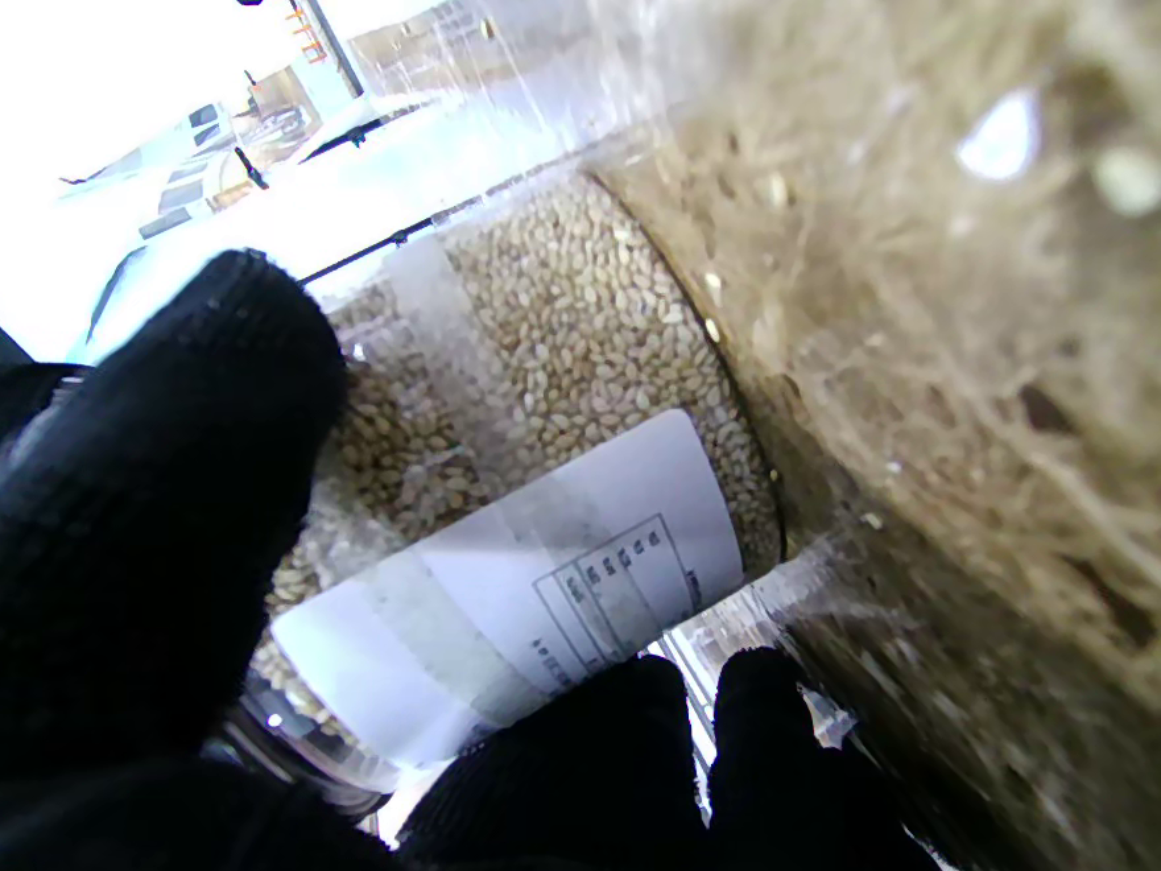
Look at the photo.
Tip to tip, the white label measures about 61 mm.
